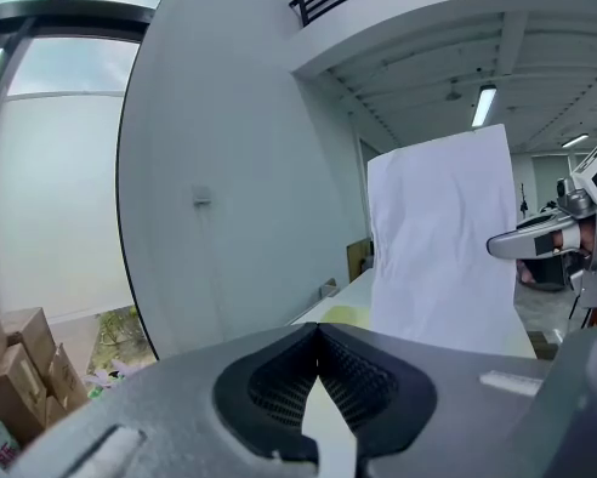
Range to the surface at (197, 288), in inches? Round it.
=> approx. 32in
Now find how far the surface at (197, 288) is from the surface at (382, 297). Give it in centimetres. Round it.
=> approx. 84cm
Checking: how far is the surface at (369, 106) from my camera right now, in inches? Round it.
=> approx. 87in
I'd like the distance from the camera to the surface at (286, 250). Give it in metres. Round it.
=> approx. 1.24m
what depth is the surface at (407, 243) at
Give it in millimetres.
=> approx. 223mm
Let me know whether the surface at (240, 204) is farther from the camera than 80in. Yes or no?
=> no
